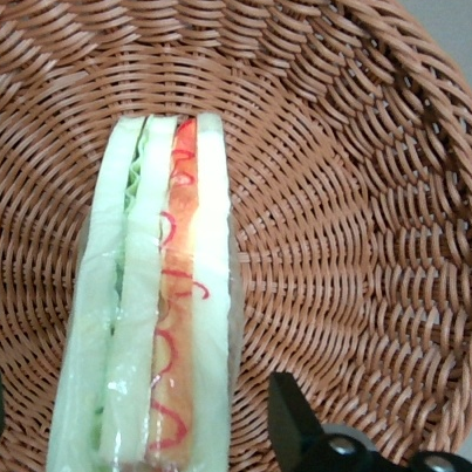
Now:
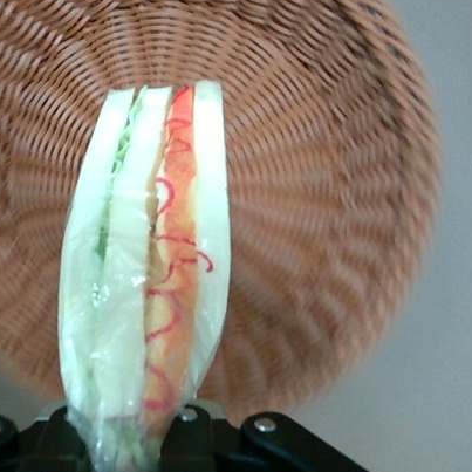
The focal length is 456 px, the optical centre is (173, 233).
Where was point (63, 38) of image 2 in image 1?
[58, 64]
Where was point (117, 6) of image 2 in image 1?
[137, 40]
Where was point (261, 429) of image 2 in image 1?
on the gripper
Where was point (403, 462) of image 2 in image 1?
out of view
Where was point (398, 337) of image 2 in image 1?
hidden
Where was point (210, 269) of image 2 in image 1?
moved
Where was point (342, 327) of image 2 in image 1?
out of view
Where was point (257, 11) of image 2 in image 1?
[311, 86]
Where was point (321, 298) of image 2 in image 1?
hidden
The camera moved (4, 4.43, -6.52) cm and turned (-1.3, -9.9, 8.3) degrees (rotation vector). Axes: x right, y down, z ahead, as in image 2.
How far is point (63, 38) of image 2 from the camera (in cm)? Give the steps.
Same point in image 1: (58, 64)
Lens distortion: small
Without the rotation = (58, 64) rotated by (1.3, 9.9, -8.3) degrees = (115, 70)
Parallax in x = 115 − 63 = 52 px
Pixels from centre = 115 − 173 = -58 px
Depth = (focal length × move right − pixels from centre × move ahead) / parallax = (456 × 4 − (-58) × (-6.52)) / 52 = (1824 − 378.16) / 52 = 1445.84 / 52 = 27.8 cm
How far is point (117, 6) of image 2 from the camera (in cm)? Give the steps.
Same point in image 1: (137, 40)
Lens distortion: small
Without the rotation = (137, 40) rotated by (1.3, 9.9, -8.3) degrees = (187, 30)
Parallax in x = 187 − 117 = 70 px
Pixels from centre = 187 − 173 = 14 px
Depth = (focal length × move right − pixels from centre × move ahead) / parallax = (456 × 4 − 14 × (-6.52)) / 70 = (1824 − (-91.28)) / 70 = 1915.28 / 70 = 27.4 cm
